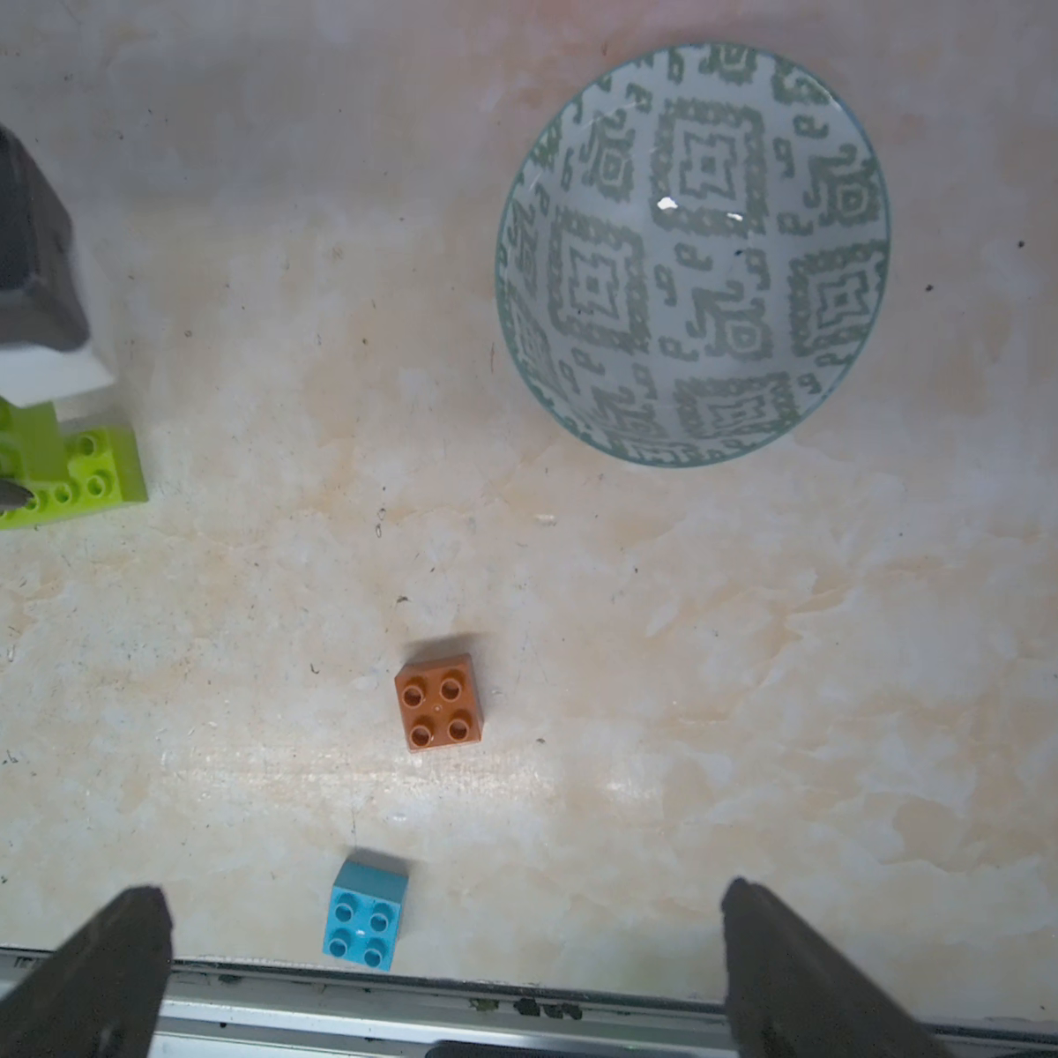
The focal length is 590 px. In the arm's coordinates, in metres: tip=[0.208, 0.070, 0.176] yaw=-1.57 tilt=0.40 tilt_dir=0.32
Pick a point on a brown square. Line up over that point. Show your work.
Brown square: pixel (432, 685)
Spot straight below the gripper: (501, 653)
Error right in the image ≈ -0.027 m
Error up in the image ≈ -0.010 m
Image right, in the arm's axes = (cos(yaw), sin(yaw)) = (cos(-1.57), sin(-1.57)) = (0.001, -1.000)
Image up, in the arm's axes = (-sin(yaw), cos(yaw)) = (1.000, 0.001)
Move = error right × image right + error up × image up = -0.027 × (0.001, -1.000) + (-0.010) × (1.000, 0.001) = (-0.010, 0.027) m
Goal = tip + move = (0.208, 0.070) + (-0.010, 0.027) = (0.198, 0.097) m
Distance to move = √((-0.010)² + 0.027²) = 0.029 m
Already lined up (within 0.02 m)? 0.029 ≥ 0.02, so no
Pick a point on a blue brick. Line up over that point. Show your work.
Blue brick: pixel (367, 897)
Spot straight below the gripper: (501, 653)
Error right in the image ≈ -0.056 m
Error up in the image ≈ -0.100 m
Image right, in the arm's axes = (cos(yaw), sin(yaw)) = (cos(-1.57), sin(-1.57)) = (0.001, -1.000)
Image up, in the arm's axes = (-sin(yaw), cos(yaw)) = (1.000, 0.001)
Move = error right × image right + error up × image up = -0.056 × (0.001, -1.000) + (-0.100) × (1.000, 0.001) = (-0.100, 0.056) m
Goal = tip + move = (0.208, 0.070) + (-0.100, 0.056) = (0.108, 0.126) m
Distance to move = √((-0.100)² + 0.056²) = 0.115 m
Already lined up (within 0.02 m)? 0.115 ≥ 0.02, so no
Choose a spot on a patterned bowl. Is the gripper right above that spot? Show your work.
Patterned bowl: pixel (690, 258)
Spot straight below the gripper: (501, 653)
Error right in the image ≈ 0.067 m
Error up in the image ≈ 0.142 m
Image right, in the arm's axes = (cos(yaw), sin(yaw)) = (cos(-1.57), sin(-1.57)) = (0.001, -1.000)
Image up, in the arm's axes = (-sin(yaw), cos(yaw)) = (1.000, 0.001)
Move = error right × image right + error up × image up = 0.067 × (0.001, -1.000) + 0.142 × (1.000, 0.001) = (0.142, -0.067) m
Goal = tip + move = (0.208, 0.070) + (0.142, -0.067) = (0.350, 0.003) m
Distance to move = √(0.142² + (-0.067)²) = 0.157 m
Lined up (within 0.02 m)? 0.157 ≥ 0.02, so no
